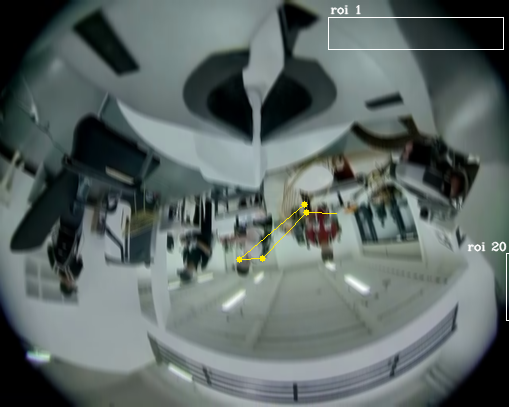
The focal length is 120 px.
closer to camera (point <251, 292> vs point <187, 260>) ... Point <187, 260>
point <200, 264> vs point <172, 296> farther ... Point <172, 296>
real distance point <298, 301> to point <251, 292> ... 5.7 feet
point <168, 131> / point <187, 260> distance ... 7.7 feet
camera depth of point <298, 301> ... 8.4 feet
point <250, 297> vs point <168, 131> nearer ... Point <168, 131>
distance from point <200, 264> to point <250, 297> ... 8.4 feet
